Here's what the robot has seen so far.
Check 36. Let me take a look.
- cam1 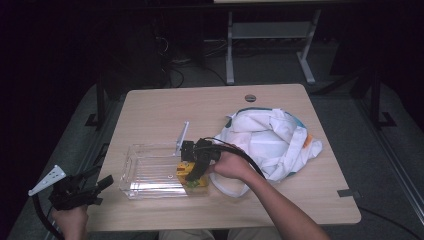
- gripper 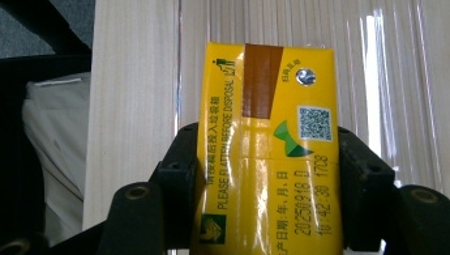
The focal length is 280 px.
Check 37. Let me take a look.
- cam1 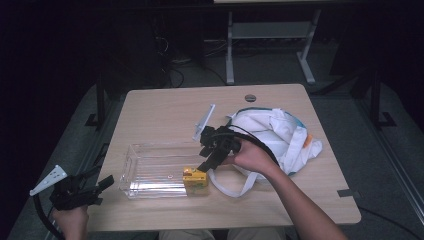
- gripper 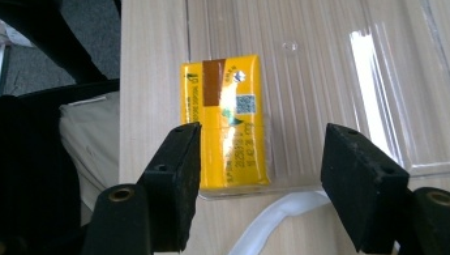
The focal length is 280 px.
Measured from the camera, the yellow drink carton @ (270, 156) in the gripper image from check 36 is 7.9 centimetres away.
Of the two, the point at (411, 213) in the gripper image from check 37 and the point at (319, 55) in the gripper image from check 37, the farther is the point at (319, 55) in the gripper image from check 37.
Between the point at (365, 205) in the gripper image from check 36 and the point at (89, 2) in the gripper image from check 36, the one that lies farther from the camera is the point at (89, 2) in the gripper image from check 36.
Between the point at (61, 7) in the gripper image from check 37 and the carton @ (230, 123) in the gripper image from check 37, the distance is 130.9 centimetres.
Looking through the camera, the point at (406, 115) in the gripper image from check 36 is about 18.7 centimetres away.
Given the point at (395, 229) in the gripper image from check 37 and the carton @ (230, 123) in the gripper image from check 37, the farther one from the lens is the carton @ (230, 123) in the gripper image from check 37.
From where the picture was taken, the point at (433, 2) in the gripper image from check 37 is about 24.8 centimetres away.
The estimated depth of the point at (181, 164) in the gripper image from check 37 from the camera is 7.8 centimetres.
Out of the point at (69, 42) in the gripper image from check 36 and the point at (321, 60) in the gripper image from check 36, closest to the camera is the point at (321, 60) in the gripper image from check 36.
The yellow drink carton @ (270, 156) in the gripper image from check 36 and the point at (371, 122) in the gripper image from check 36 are 14.0 centimetres apart.
